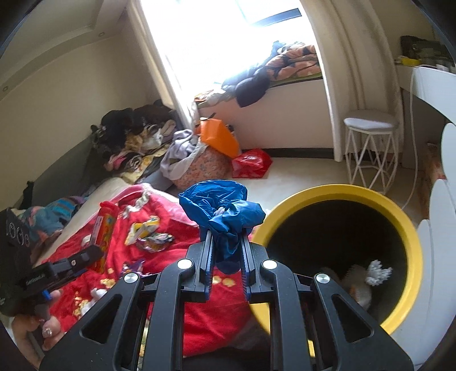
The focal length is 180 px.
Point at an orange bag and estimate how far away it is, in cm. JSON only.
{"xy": [216, 134], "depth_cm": 145.8}
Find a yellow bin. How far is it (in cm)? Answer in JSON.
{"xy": [336, 227], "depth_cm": 27.5}
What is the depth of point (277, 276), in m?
0.068
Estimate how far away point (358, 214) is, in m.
0.241
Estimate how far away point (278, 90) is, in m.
1.153
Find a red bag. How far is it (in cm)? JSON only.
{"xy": [254, 163], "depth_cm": 144.0}
